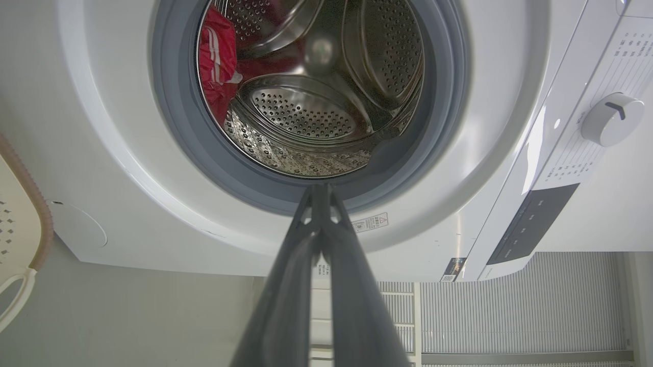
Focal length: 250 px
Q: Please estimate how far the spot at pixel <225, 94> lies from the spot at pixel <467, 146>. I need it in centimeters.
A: approx. 46.3 cm
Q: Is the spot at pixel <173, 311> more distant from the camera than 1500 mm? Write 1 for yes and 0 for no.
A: 0
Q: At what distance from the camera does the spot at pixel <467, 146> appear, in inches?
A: approx. 11.5 in
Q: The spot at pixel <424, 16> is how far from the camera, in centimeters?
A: approx. 22.4 cm
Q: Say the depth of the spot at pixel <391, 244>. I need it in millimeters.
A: approx. 373 mm
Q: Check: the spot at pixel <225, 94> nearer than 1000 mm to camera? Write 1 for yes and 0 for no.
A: 1
